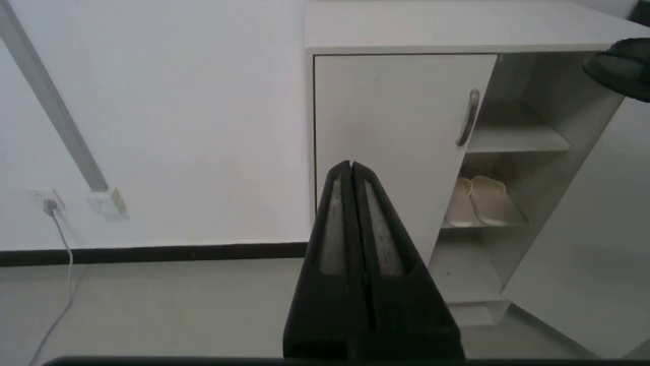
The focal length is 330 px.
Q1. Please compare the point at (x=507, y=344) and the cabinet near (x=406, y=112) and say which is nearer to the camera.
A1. The cabinet near (x=406, y=112)

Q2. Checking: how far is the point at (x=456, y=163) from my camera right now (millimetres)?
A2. About 513 millimetres

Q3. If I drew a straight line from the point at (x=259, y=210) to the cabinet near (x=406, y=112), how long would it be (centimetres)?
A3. About 56.7 centimetres

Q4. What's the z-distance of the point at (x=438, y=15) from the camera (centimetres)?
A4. About 50.1 centimetres

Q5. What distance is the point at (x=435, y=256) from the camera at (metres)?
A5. About 0.876 metres

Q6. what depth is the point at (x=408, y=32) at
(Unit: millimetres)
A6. About 431 millimetres

